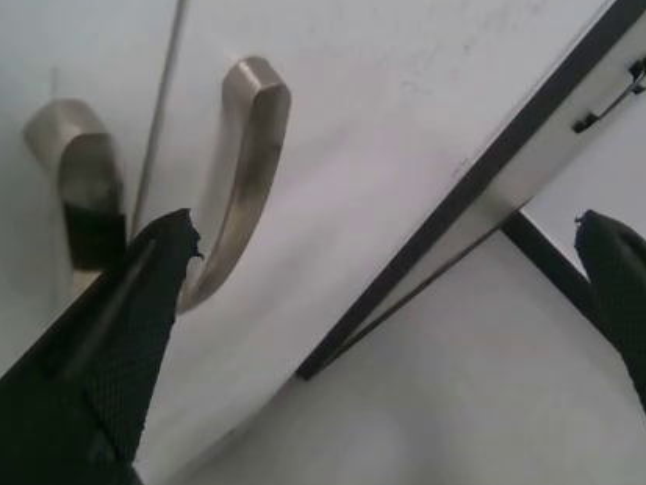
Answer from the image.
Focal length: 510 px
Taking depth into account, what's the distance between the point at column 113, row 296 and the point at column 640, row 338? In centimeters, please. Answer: 10.3 cm
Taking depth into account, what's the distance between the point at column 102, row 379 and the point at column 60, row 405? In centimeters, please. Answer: 0.9 cm
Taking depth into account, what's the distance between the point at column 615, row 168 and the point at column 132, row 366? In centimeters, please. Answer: 112.8 cm
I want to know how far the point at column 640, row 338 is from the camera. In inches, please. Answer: 3.8 in
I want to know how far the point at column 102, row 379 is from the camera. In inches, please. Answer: 3.3 in
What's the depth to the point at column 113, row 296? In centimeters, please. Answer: 9.5 cm
